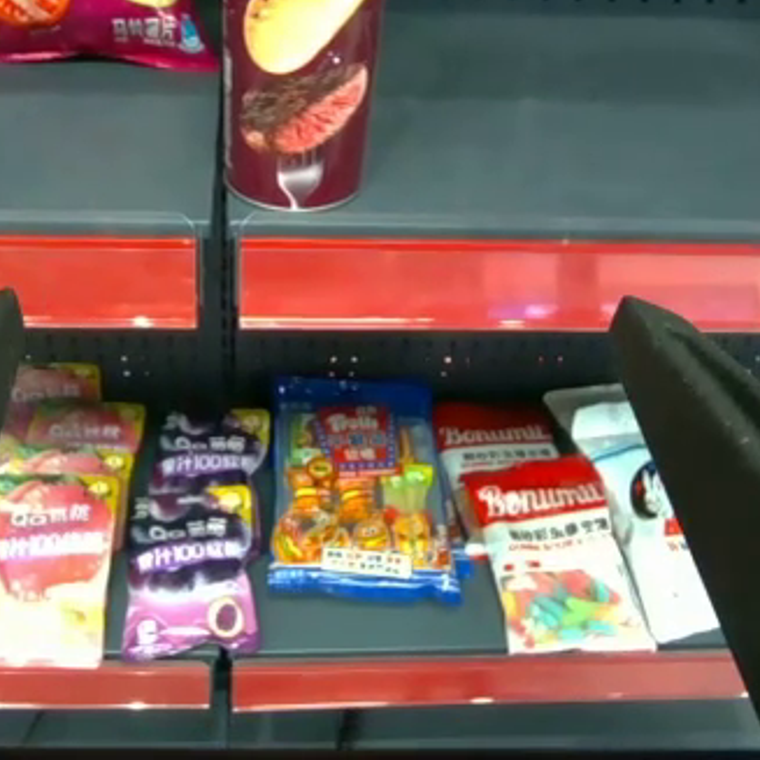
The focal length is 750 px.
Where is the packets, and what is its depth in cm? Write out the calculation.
Pixel: (370, 493)
Edges: (276, 487), (448, 493)
Span in pixels = √((448 − 276)² + (493 − 487)²) = 172 px
Physical span ≈ 15.7 cm
Distance from the camera = focal length × physical span / span in pixels = 750 × 15.7 / 172 = 68.5 cm
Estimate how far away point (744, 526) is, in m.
0.089
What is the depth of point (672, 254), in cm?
32.8
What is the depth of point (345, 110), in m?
0.309
